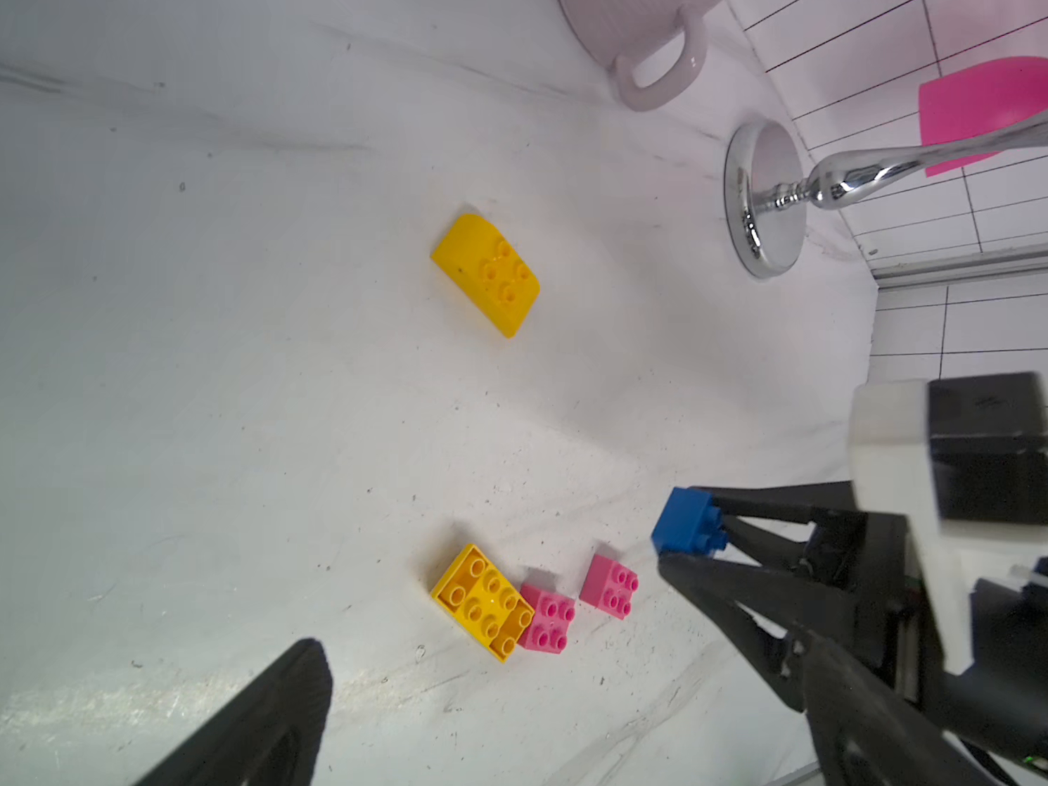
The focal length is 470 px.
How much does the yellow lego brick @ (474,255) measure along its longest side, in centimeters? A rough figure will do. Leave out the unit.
6
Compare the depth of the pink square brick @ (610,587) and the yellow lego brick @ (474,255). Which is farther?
pink square brick
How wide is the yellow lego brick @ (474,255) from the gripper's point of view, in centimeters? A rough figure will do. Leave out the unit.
3
